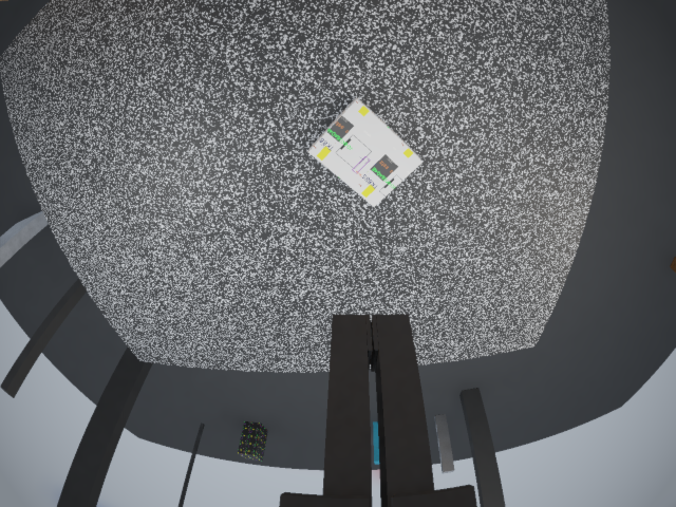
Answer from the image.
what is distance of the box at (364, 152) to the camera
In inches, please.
11.5 inches
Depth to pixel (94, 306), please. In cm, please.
163.1 centimeters
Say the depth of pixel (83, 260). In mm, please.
427 millimeters
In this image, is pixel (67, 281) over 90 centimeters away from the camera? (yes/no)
yes
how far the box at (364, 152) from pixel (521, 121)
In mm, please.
196 millimeters
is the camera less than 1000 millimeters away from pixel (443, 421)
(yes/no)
no
